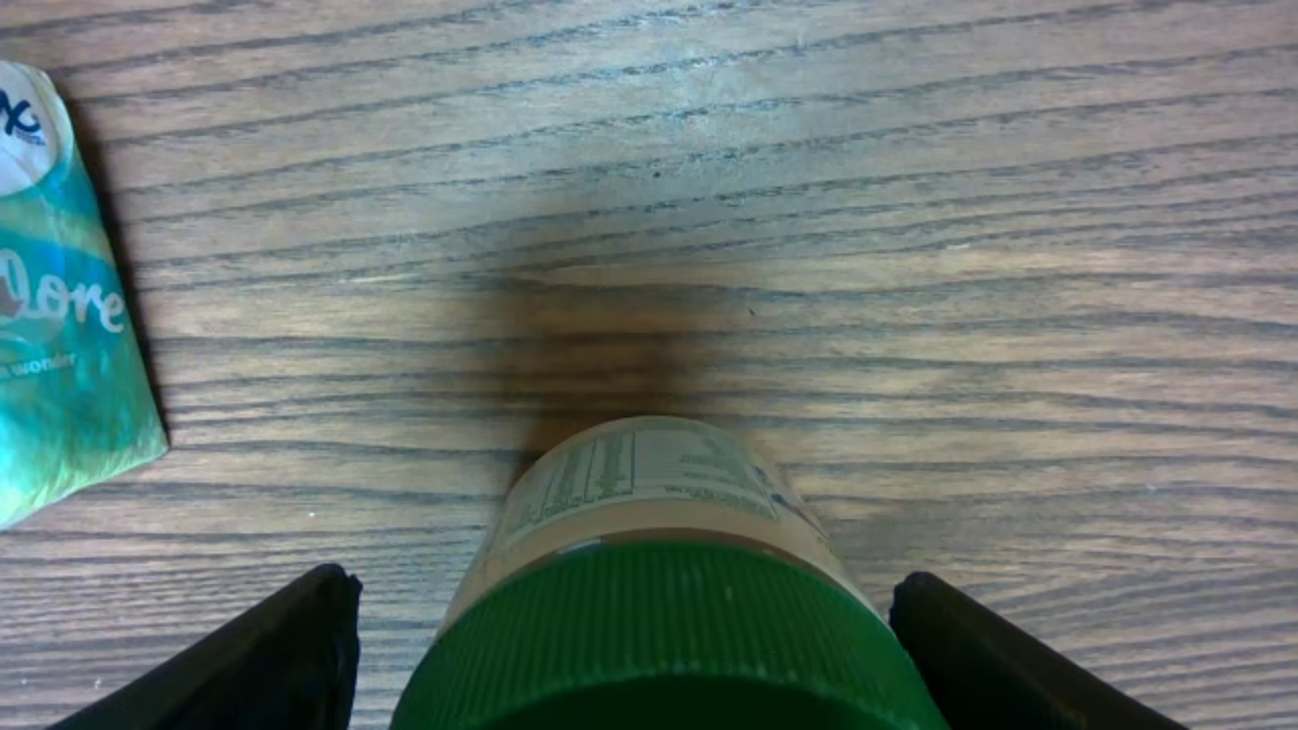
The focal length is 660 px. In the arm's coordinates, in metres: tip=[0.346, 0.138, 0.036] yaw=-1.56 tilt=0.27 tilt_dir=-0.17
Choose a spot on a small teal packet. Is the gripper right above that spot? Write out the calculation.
Small teal packet: pixel (78, 412)
Going straight down, the gripper lands at: (633, 493)
Gap right in the picture ≈ -0.097 m
Gap up in the picture ≈ 0.023 m
Picture right, in the arm's axes = (cos(yaw), sin(yaw)) = (cos(-1.56), sin(-1.56)) = (0.011, -1.000)
Picture up, in the arm's axes = (-sin(yaw), cos(yaw)) = (1.000, 0.011)
Move = gap right * picture right + gap up * picture up = -0.097 * (0.011, -1.000) + 0.023 * (1.000, 0.011) = (0.022, 0.097) m
Goal = tip + move = (0.346, 0.138) + (0.022, 0.097) = (0.368, 0.235) m
Distance to move = sqrt(0.022^2 + 0.097^2) = 0.099 m
Lined up (within 0.02 m)? 0.099 >= 0.02, so no
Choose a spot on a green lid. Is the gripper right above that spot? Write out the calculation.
Green lid: pixel (652, 635)
Going straight down, the gripper lands at: (633, 493)
Gap right in the picture ≈ 0.000 m
Gap up in the picture ≈ 0.015 m (measured in the arm's xy plane; from this camera angle, the point appears below the landing spot)
Picture right, in the arm's axes = (cos(yaw), sin(yaw)) = (cos(-1.56), sin(-1.56)) = (0.011, -1.000)
Picture up, in the arm's axes = (-sin(yaw), cos(yaw)) = (1.000, 0.011)
Move = gap right * picture right + gap up * picture up = 0.000 * (0.011, -1.000) + 0.015 * (1.000, 0.011) = (0.015, 0.000) m
Goal = tip + move = (0.346, 0.138) + (0.015, 0.000) = (0.361, 0.138) m
Distance to move = sqrt(0.015^2 + 0.000^2) = 0.015 m
Lined up (within 0.02 m)? 0.015 < 0.02, so yes
